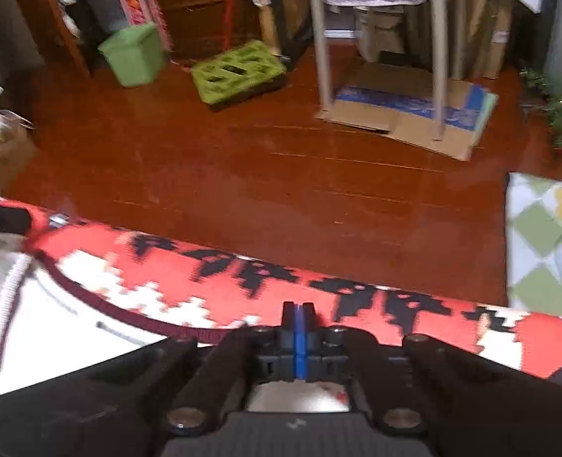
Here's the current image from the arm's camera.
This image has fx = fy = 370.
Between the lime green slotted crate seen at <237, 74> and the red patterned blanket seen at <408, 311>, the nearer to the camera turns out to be the red patterned blanket.
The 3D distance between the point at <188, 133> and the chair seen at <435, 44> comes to 80.5 cm.
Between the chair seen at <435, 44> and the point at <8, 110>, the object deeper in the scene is the point at <8, 110>.
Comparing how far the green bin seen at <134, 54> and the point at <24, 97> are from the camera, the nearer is the green bin seen at <134, 54>.
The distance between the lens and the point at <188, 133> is 116.0 cm.
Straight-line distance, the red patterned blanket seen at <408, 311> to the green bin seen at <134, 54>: 158.0 cm.
